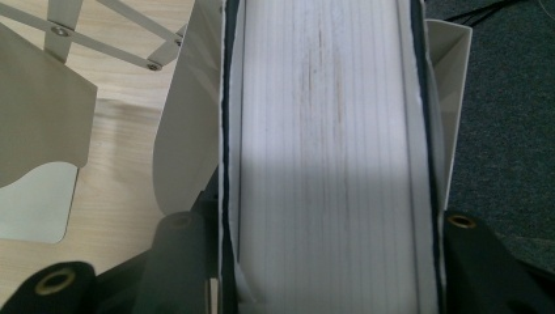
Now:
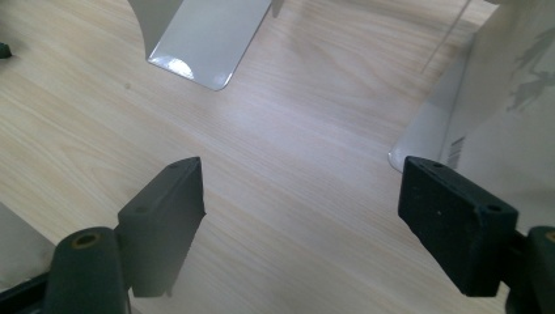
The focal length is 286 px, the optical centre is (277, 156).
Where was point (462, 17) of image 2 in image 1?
hidden
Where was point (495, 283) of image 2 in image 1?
on the gripper
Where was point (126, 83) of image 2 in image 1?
out of view
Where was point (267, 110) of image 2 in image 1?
[110, 246]
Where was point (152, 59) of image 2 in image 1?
out of view
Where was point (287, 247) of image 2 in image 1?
out of view
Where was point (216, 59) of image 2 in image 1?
[46, 211]
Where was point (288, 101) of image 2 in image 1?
[127, 231]
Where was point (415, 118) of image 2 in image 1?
hidden
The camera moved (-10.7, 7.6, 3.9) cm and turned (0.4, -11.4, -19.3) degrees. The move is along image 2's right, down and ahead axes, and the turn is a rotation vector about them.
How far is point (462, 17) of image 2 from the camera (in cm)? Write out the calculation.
In image 1: hidden, so can't triangulate
Depth by eye ≈ 22.9 cm
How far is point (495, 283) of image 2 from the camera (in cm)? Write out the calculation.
In image 1: it moves with the camera, so can't triangulate
Depth by eye ≈ 6.9 cm
